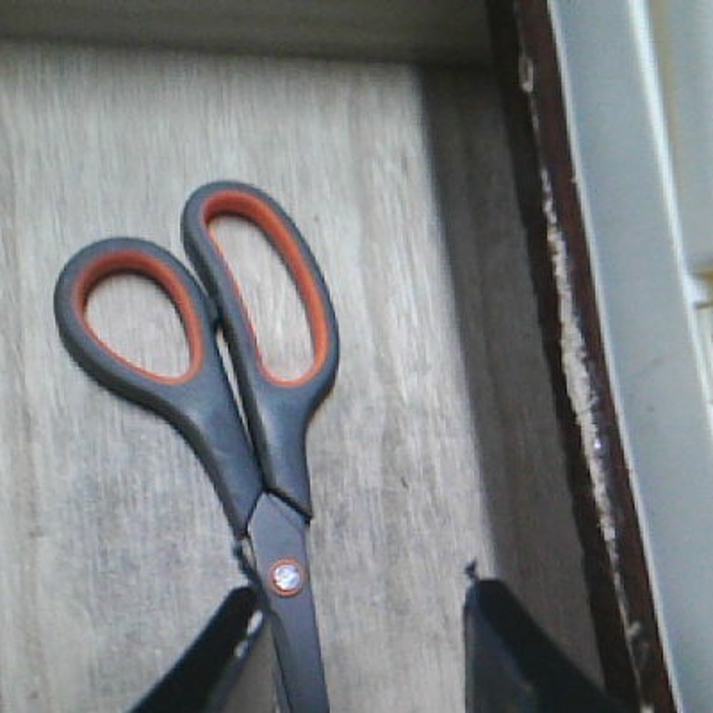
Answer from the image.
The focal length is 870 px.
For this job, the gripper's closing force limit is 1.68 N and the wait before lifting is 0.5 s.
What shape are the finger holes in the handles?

They are rounded, elongated ovals, one narrower and longer than the other.

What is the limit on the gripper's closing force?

The closing force limit is 1.68 N.

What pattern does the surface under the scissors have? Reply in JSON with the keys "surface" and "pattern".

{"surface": "pale wood-like base", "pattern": "streaky wood grain"}

fingertips to the drawer @ x=403, y=266, forward component along the gripper's pointing direction only? Answer in a sentence.

The fingertips would come level with the drawer @ x=403, y=266 after a forward move of 182mm.

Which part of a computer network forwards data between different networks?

A router

Before grasping the drawer @ x=403, y=266, what lateral and vertical alignment move is needed? Answer in a sentence.

The lateral and vertical move bringing the gripper in line with the drawer @ x=403, y=266 is 11mm to the right and 15mm up.

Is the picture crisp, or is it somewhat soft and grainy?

The picture is somewhat soft and grainy.

which way to nudge the arm for the scissors @ x=236, y=421, left or right
Answer in a sentence.

Relative to the end effector, the scissors @ x=236, y=421 falls on the left.

